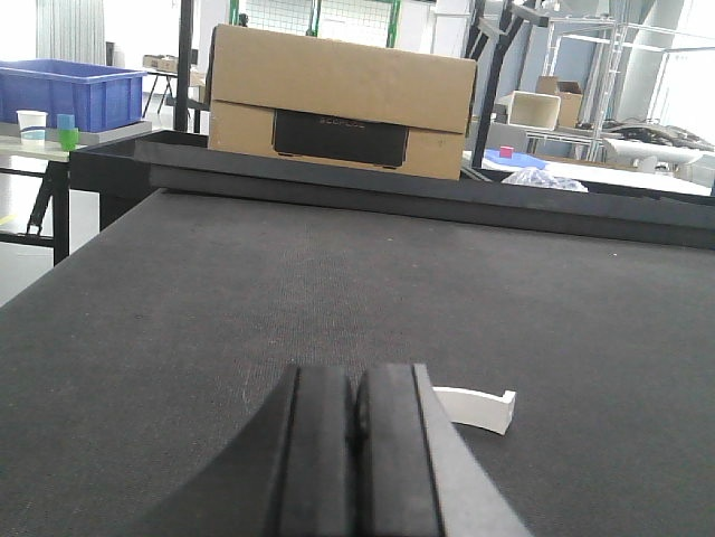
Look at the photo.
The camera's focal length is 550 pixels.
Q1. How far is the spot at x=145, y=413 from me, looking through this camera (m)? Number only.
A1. 0.376

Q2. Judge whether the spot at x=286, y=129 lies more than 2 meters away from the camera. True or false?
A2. false

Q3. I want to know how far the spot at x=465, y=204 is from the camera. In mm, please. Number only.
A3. 1012

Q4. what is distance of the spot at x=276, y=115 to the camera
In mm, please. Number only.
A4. 972

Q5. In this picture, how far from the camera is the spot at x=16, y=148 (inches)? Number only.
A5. 54.3

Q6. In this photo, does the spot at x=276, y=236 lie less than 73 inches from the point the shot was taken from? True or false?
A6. true

